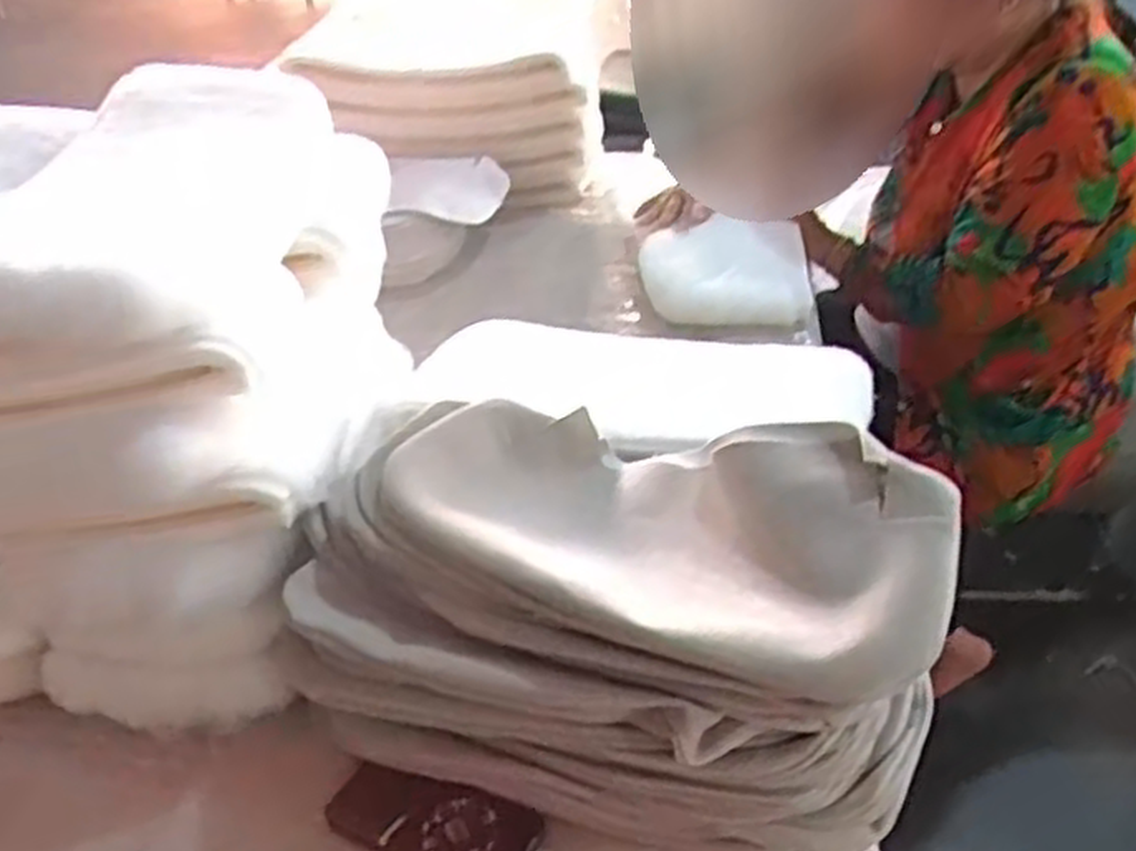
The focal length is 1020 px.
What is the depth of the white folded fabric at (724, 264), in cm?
134.5
